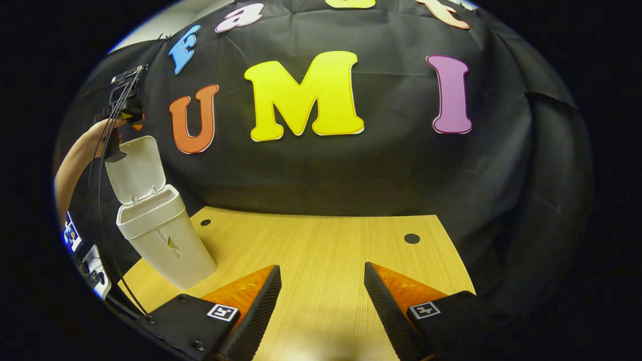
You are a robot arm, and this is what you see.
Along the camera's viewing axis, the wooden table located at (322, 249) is 512 mm out.
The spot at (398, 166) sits 519 mm from the camera.
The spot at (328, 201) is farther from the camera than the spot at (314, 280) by 231 mm.
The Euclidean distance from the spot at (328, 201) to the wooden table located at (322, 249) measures 196 mm.
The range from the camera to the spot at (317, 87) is 461 mm.
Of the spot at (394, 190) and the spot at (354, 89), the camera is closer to the spot at (354, 89).
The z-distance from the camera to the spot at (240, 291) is 91 mm.
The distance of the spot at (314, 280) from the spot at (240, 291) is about 370 mm.
